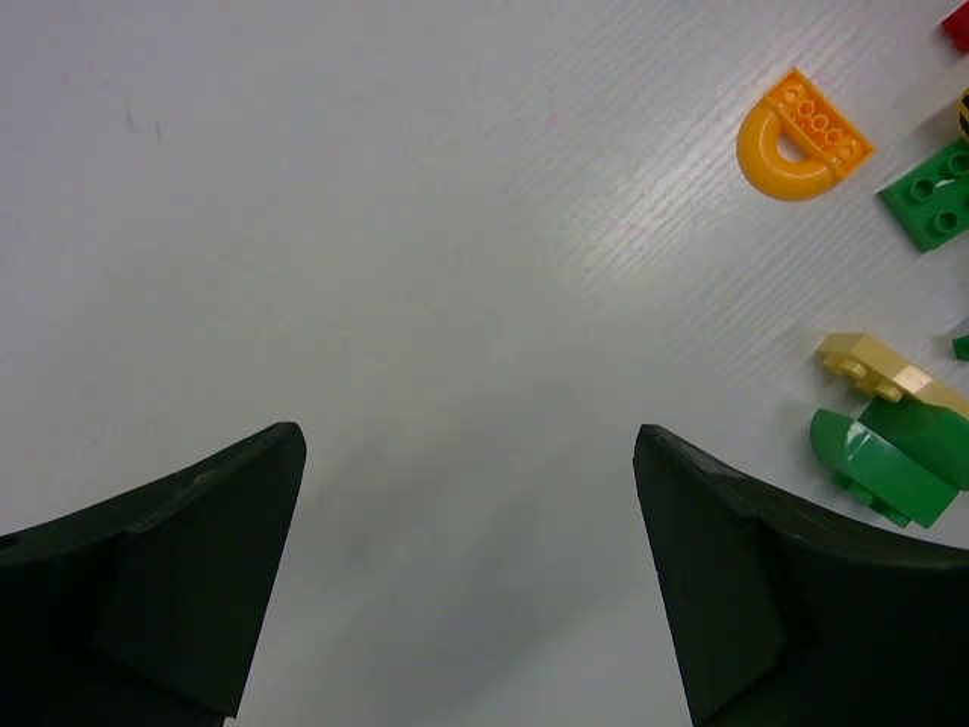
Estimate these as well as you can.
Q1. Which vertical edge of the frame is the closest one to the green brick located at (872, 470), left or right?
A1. right

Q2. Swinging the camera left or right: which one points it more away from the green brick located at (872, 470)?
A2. left

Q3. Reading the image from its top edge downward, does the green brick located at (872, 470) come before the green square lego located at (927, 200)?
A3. no

